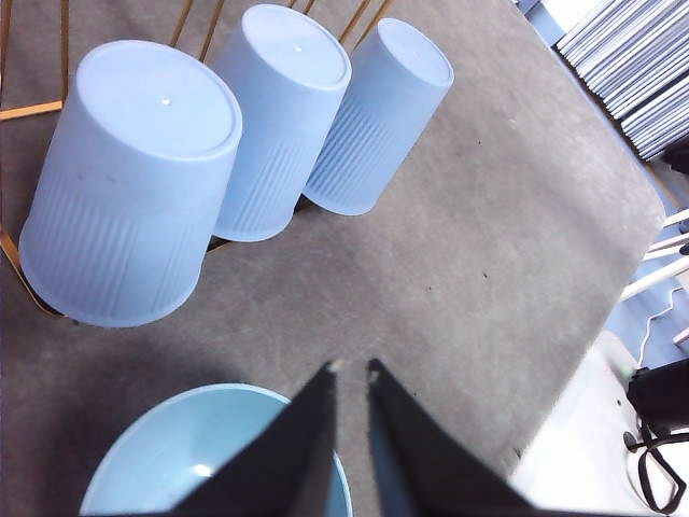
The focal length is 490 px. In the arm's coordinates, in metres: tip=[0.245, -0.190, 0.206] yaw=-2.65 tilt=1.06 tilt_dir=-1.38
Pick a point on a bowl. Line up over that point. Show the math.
Bowl: at (206, 464)
Where the gripper would land: (186, 501)
Error right in the image ≈ 0.004 m
Error up in the image ≈ 0.015 m
Image right, in the arm's axes = (cos(yaw), sin(yaw)) = (cos(-2.65), sin(-2.65)) = (-0.882, -0.472)
Image up, in the arm's axes = (-sin(yaw), cos(yaw)) = (0.472, -0.882)
Move = error right × image right + error up × image up = 0.004 × (-0.882, -0.472) + 0.015 × (0.472, -0.882) = (0.004, -0.015) m
Target = tip + move = (0.245, -0.190) + (0.004, -0.015) = (0.249, -0.205) m
Length of the move = √(0.004² + (-0.015)²) = 0.016 m
Lined up to begin with (within 0.02 m)? 0.016 < 0.02, so yes
